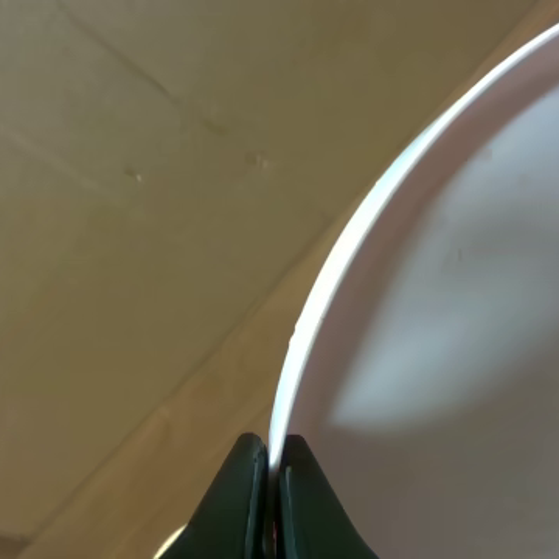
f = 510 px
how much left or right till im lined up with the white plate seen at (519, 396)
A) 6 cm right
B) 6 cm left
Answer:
A)
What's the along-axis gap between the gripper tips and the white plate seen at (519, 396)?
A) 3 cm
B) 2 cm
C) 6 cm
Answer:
B)
